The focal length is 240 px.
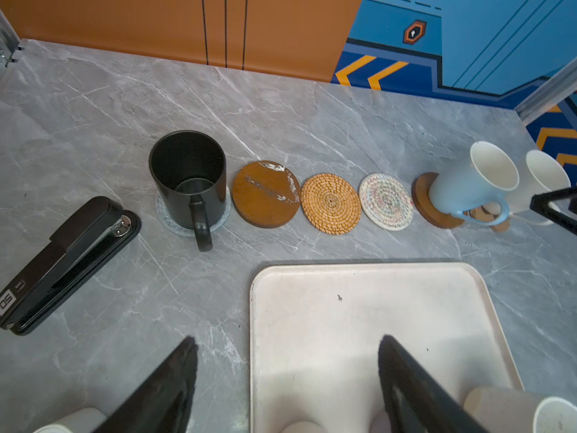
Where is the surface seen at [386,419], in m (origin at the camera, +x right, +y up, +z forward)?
(0.114, -0.219, 0.284)

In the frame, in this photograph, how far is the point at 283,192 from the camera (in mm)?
386

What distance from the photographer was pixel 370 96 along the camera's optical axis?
1.804ft

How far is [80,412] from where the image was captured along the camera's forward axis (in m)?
0.235

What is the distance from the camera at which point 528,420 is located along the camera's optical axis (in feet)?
0.821

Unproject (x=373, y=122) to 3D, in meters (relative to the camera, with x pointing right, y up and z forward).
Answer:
(0.182, 0.190, 0.517)

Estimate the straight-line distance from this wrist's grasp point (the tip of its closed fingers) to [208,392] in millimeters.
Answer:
243

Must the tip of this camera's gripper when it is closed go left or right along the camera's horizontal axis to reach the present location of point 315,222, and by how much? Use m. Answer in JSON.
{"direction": "right", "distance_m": 0.042}

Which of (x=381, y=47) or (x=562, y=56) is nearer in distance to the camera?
(x=381, y=47)

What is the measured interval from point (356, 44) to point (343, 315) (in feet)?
1.625

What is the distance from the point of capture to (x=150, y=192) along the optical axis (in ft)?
1.154

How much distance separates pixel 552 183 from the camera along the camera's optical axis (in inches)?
16.34

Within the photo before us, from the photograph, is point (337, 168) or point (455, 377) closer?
point (455, 377)

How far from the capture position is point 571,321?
422mm

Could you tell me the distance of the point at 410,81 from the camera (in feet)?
1.925

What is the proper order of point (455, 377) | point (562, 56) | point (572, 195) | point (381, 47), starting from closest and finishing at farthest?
point (572, 195)
point (455, 377)
point (381, 47)
point (562, 56)

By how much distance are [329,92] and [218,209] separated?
0.366 meters

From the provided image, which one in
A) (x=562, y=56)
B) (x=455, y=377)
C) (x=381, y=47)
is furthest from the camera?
(x=562, y=56)

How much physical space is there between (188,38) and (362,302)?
21.13 inches

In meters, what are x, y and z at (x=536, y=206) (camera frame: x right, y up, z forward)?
(0.275, 0.011, 0.267)

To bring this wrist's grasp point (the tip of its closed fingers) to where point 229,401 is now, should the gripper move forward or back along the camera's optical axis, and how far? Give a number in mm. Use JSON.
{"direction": "forward", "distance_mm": 182}

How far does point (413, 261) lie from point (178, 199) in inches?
14.38

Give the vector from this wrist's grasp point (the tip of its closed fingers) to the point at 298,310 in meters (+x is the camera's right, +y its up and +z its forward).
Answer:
(0.013, -0.069, 0.233)

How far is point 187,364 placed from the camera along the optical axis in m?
0.086

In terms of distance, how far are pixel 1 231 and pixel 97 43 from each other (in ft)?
1.173

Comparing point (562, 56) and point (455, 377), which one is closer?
point (455, 377)

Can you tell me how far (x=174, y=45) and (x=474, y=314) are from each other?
693 millimetres
